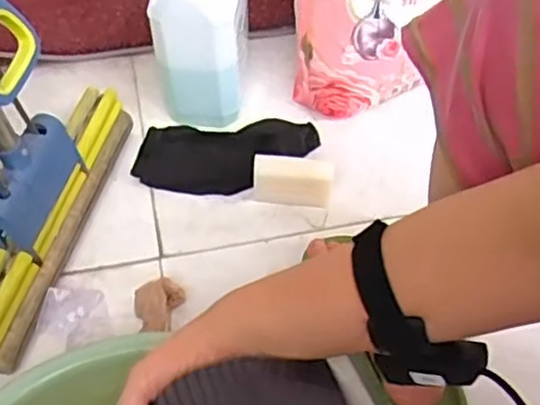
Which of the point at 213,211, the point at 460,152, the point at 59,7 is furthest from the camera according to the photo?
the point at 59,7

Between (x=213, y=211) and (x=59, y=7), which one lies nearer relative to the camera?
(x=213, y=211)

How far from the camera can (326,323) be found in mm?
425

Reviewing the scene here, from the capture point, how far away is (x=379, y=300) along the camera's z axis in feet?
1.315

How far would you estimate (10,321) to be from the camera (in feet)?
2.330

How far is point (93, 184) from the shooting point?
2.737ft

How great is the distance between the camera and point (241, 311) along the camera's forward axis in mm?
446

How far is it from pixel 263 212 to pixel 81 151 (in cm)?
23.3

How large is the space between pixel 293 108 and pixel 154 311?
35.1cm

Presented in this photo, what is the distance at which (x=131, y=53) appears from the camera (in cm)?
101.2

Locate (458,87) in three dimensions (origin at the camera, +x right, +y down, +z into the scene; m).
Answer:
(0.128, -0.076, 0.467)

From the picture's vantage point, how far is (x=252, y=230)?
32.72 inches

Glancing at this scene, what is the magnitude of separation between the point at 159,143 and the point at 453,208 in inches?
21.83

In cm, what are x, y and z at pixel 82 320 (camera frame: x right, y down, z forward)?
(-21.1, 13.4, 75.6)

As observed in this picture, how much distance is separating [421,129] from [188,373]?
539mm

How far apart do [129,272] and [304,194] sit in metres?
0.232

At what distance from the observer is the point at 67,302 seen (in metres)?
0.756

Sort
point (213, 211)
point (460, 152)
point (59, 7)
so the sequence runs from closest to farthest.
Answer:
point (460, 152), point (213, 211), point (59, 7)

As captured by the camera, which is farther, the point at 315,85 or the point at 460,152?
the point at 315,85

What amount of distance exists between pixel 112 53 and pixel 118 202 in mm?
271

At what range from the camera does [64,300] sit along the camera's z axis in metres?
0.753

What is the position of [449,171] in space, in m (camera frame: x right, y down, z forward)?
(0.131, -0.021, 0.498)
